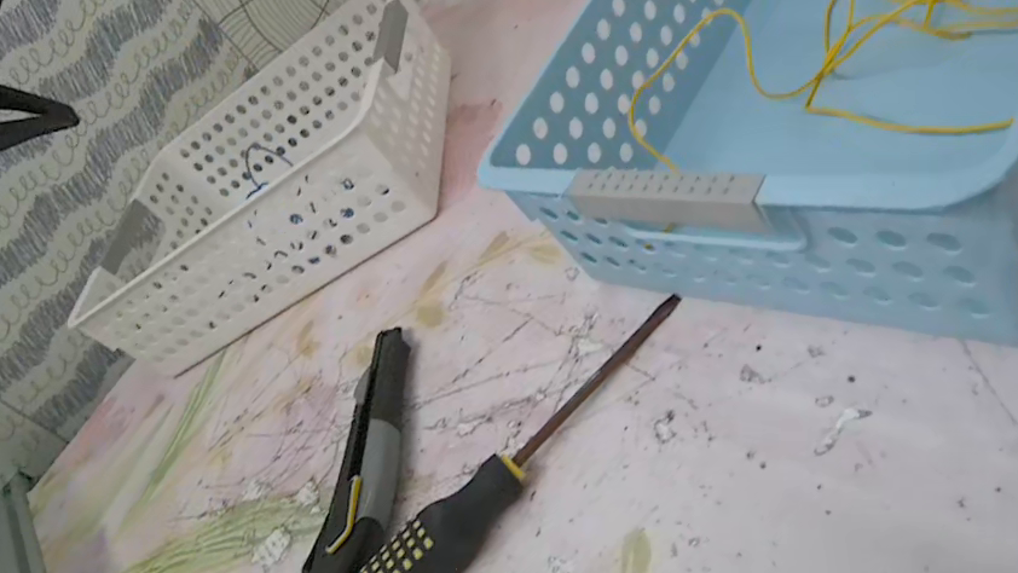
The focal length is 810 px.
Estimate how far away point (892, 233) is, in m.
0.23
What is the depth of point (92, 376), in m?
0.73
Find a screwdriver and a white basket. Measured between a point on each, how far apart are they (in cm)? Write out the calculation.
Screwdriver: at (411, 572), depth ≈ 31.9 cm
White basket: at (299, 179), depth ≈ 49.5 cm
Difference across the image ≈ 18.6 cm
Depth difference = 49.5 - 31.9 = 17.6 cm
Distance = sqrt(difference across the image^2 + depth difference^2) = sqrt(18.6^2 + 17.6^2) = 25.6 cm
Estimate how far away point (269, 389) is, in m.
0.53
